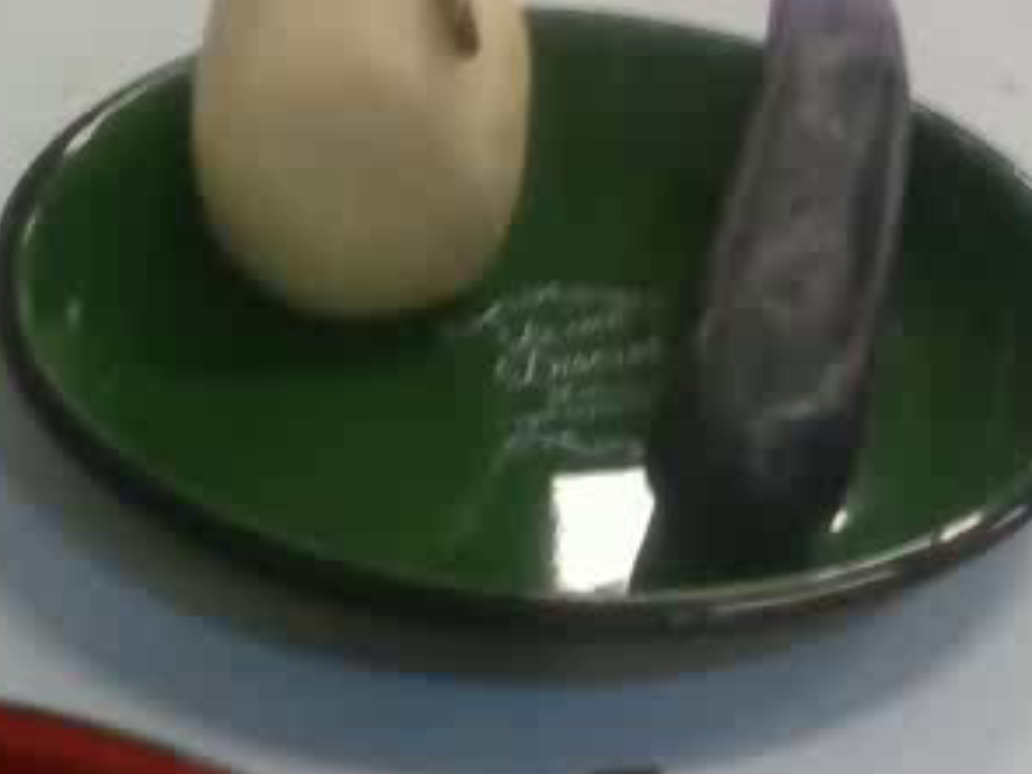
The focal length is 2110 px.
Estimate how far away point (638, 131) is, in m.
0.509
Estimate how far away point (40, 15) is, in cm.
55.2
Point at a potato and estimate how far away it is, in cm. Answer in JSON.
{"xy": [365, 64], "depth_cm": 40.8}
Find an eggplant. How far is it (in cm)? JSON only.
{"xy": [760, 415], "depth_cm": 39.0}
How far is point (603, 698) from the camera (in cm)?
37.4
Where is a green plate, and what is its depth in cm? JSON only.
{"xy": [435, 467], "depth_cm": 41.8}
